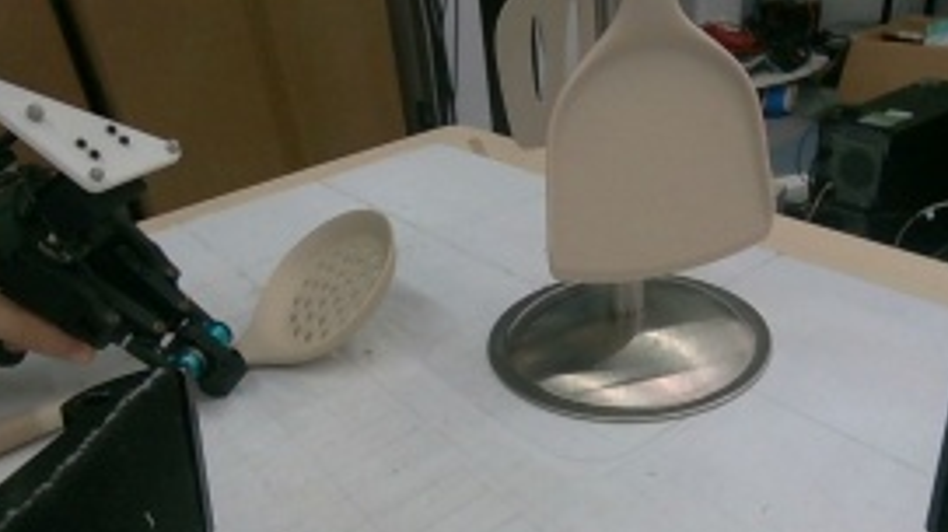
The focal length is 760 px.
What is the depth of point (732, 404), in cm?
35.2
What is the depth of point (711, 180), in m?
0.311
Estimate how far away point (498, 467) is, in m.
0.335
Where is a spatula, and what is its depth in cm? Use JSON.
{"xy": [659, 159], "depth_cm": 30.6}
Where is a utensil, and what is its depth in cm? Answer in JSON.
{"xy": [330, 281], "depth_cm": 46.0}
